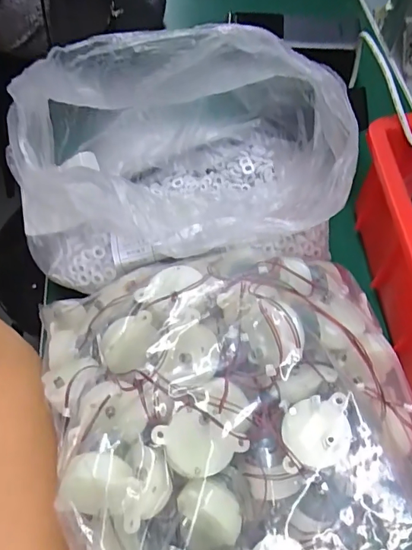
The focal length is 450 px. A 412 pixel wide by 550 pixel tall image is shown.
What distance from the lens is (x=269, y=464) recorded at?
0.223 metres

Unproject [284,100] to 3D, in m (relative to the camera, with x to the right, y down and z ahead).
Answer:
(0.056, -0.125, 0.332)

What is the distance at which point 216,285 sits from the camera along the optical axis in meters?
0.238

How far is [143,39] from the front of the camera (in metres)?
0.220

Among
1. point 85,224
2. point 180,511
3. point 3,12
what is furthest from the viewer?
point 3,12

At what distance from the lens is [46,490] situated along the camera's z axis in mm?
232

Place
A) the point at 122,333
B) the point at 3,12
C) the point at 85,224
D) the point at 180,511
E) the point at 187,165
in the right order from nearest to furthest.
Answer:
the point at 180,511
the point at 122,333
the point at 85,224
the point at 187,165
the point at 3,12

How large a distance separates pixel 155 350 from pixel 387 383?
0.142 metres

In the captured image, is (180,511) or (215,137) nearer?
(180,511)

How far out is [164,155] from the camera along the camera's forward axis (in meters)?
0.347

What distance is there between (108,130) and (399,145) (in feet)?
0.684

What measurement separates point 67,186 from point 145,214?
0.063 m

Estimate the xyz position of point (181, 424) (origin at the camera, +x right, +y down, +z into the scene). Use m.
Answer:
(-0.011, 0.069, 0.207)

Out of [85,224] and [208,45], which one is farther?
[85,224]

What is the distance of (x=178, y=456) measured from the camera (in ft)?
0.668

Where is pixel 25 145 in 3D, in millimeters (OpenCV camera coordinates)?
(-126, -90, 318)

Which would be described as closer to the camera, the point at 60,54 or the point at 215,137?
the point at 60,54

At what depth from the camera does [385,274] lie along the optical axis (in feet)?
1.074

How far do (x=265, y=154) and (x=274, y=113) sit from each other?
30 millimetres

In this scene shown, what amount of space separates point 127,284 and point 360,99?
0.241m

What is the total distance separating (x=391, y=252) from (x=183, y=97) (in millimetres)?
170

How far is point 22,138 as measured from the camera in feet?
1.026

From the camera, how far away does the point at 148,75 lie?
0.228m
